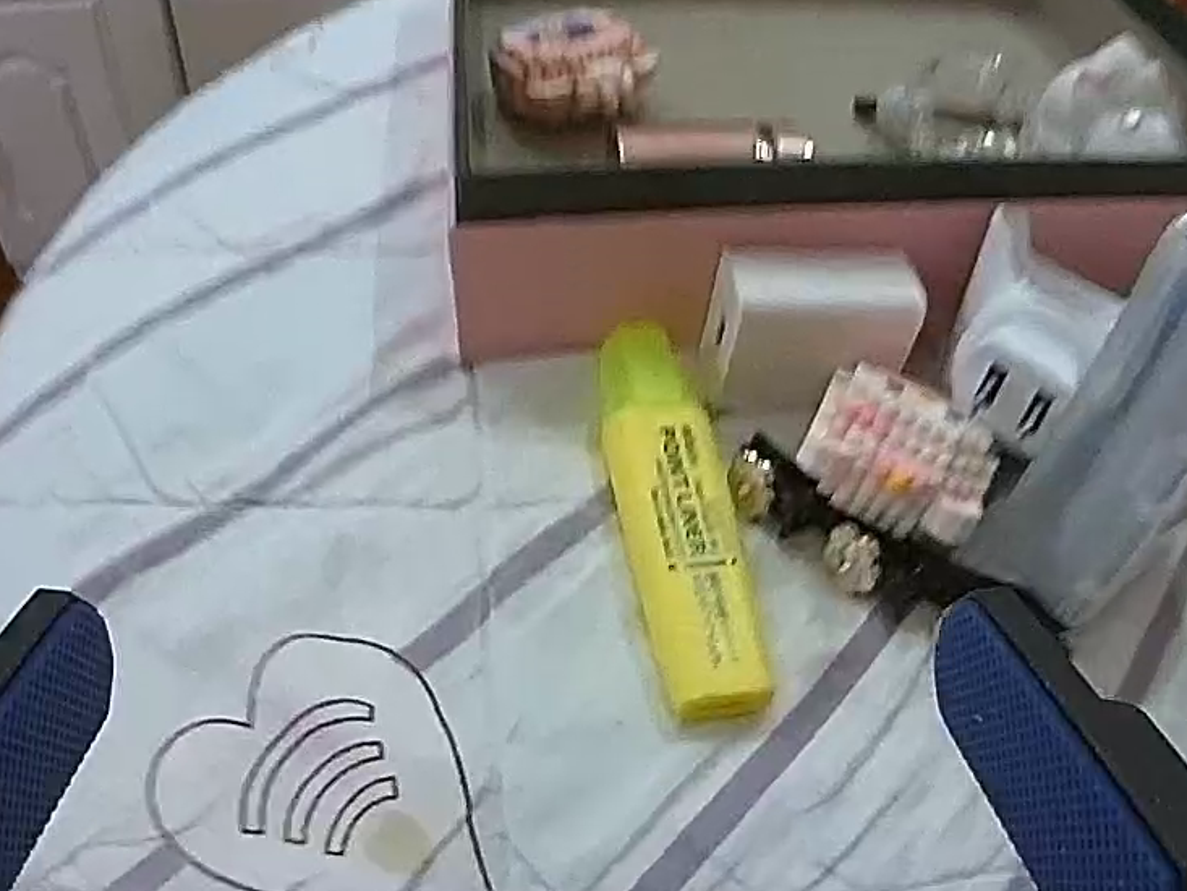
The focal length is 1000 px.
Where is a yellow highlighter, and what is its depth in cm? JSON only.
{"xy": [684, 520], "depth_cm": 20.9}
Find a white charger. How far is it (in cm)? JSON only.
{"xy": [816, 310], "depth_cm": 23.0}
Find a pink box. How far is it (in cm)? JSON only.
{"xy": [859, 234], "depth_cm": 24.1}
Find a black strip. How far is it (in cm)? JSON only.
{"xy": [933, 572], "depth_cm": 19.9}
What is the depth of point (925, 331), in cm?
26.2
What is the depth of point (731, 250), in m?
0.242
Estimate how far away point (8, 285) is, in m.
1.385
